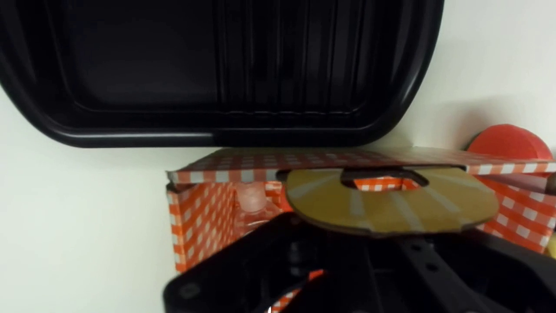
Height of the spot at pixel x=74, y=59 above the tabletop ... 0.0 centimeters
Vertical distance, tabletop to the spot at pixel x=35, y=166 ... 0.0 centimeters
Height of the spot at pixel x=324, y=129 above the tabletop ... 2.8 centimeters
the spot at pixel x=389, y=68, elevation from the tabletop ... 2.2 centimeters
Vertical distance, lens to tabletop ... 22.3 centimeters
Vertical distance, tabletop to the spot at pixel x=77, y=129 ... 2.8 centimeters
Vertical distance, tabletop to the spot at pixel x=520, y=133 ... 3.7 centimeters
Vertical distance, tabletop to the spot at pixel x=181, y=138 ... 2.8 centimeters
